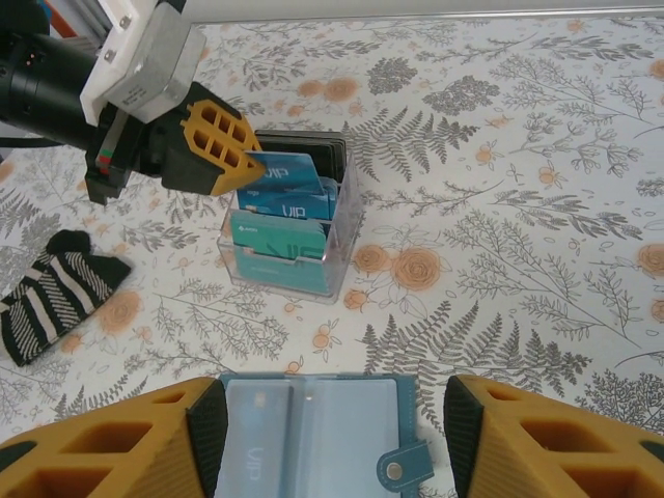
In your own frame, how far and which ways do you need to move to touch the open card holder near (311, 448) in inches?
0.6 inches to the left, then 7.3 inches down, then 5.1 inches forward

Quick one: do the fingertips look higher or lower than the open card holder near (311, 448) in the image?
higher

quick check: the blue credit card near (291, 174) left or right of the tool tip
left

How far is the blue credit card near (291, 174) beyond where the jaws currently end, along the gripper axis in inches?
9.1 inches

